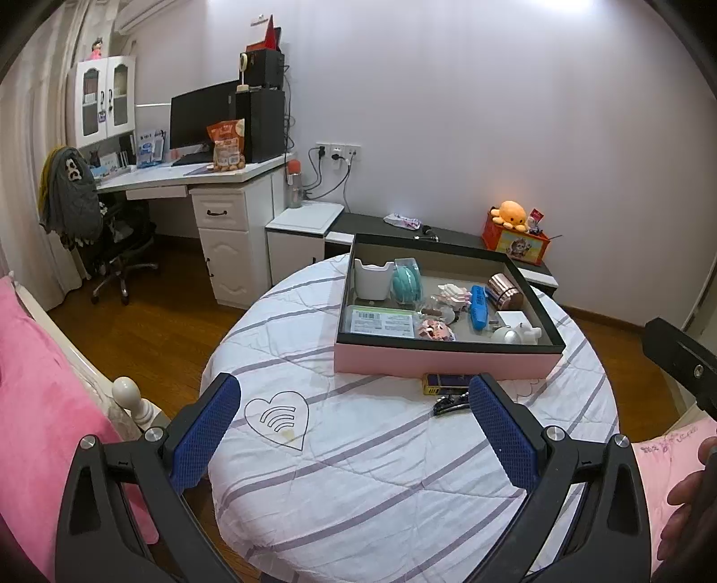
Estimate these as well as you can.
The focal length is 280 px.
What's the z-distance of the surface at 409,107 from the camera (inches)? Around 44.0 in.
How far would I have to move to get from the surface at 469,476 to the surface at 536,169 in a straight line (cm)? I get 153.1 cm.
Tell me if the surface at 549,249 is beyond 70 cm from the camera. Yep
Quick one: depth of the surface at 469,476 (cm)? It's roughly 19.7 cm from the lens.
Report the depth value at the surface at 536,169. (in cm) I'd say 112.3 cm.
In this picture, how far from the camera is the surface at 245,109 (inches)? Estimated at 37.7 in.
